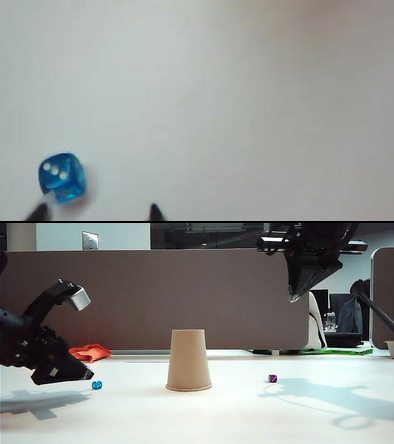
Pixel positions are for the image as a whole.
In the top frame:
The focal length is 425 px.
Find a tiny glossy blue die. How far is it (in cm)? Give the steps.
Position in the image: (62, 177)
Edges: (54, 155), (70, 202)
Apparent size = sqrt((70 - 54)**2 + (202 - 155)**2) = 50 px
Real size ~ 1.5 cm
Depth = focal length * real size / apparent size = 425 * 1.5 / 50 = 12.8 cm
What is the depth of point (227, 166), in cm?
13.3
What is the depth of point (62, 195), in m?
0.131
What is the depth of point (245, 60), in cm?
15.3
